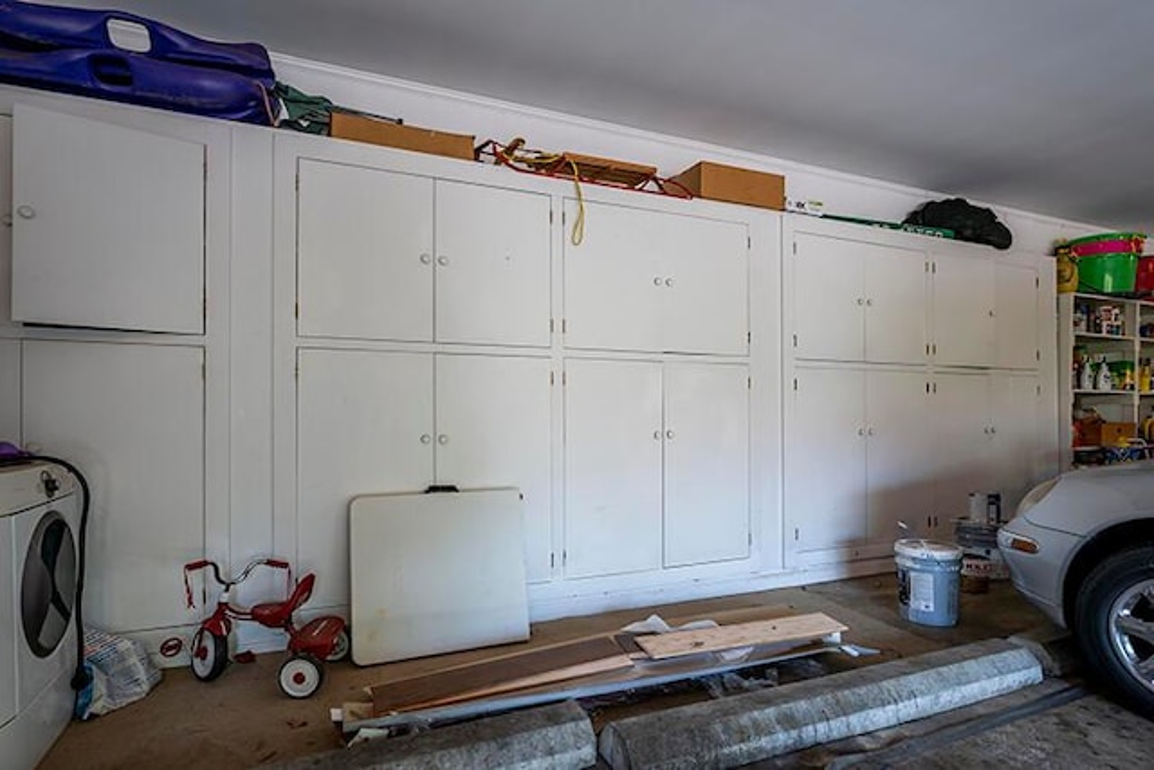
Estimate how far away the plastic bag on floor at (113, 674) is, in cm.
203.5
